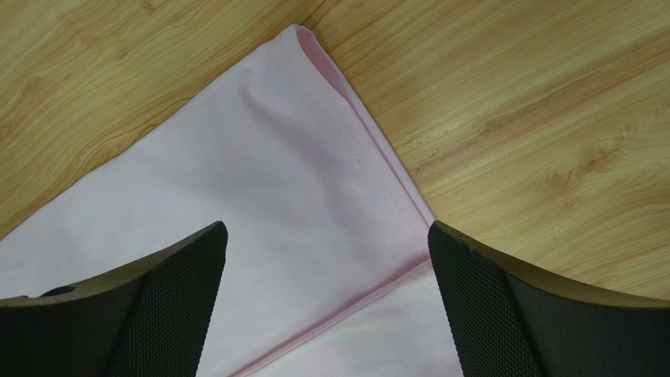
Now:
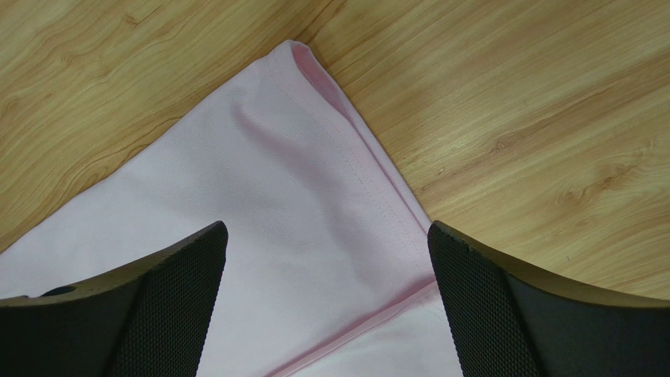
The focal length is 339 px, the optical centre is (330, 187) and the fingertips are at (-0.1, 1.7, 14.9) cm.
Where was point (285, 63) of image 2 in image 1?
[291, 47]
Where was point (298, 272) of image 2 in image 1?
[298, 249]
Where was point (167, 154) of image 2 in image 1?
[176, 134]
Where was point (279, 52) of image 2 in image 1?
[285, 35]
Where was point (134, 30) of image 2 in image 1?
[151, 15]
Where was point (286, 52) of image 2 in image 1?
[291, 36]
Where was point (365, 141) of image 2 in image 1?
[363, 123]
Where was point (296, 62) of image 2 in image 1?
[301, 46]
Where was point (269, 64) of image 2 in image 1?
[276, 47]
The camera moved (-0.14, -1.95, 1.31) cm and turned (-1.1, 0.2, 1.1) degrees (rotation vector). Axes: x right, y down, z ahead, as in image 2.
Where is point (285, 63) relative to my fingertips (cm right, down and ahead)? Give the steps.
In image 1: (291, 47)
Lens distortion: small
With the camera's turn undone = (291, 47) rotated by (1.1, -0.2, -1.1) degrees = (287, 40)
Shift in y = 40 - 63 = -23 px
Pixels from centre = 40 - 187 = -147 px
Depth = (focal length * move down - pixels from centre * move ahead) / shift = (339 * (-1.95) - (-147) * 1.31) / (-23) = (-661.05 - (-192.57)) / (-23) = -468.48 / (-23) = 20.4 cm
Right of the camera = (x - centre x) * depth / focal length = (285 - 330) * 20.4 / 339 = -2.7 cm
Down from the camera = (y - centre y) * depth / focal length = (63 - 187) * 20.4 / 339 = -7.5 cm
Offset = (right, down, depth) - fingertips = (-2.7, -7.5, 20.4) - (-0.1, 1.7, 14.9) = (-2.6, -9.2, 5.5) cm
Between the fingers? no
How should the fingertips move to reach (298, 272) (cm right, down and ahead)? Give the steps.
In image 1: (298, 249)
Lens distortion: small
With the camera's turn undone = (298, 249) rotated by (1.1, -0.2, -1.1) degrees = (298, 243)
Shift in y = 243 - 272 = -29 px
Pixels from centre = 243 - 187 = 56 px
Depth = (focal length * move down - pixels from centre * move ahead) / shift = (339 * (-1.95) - 56 * 1.31) / (-29) = (-661.05 - 73.36) / (-29) = -734.41 / (-29) = 25.3 cm
Right of the camera = (x - centre x) * depth / focal length = (298 - 330) * 25.3 / 339 = -2.4 cm
Down from the camera = (y - centre y) * depth / focal length = (272 - 187) * 25.3 / 339 = 6.3 cm
Offset = (right, down, depth) - fingertips = (-2.4, 6.3, 25.3) - (-0.1, 1.7, 14.9) = (-2.3, 4.6, 10.4) cm
Between the fingers? no
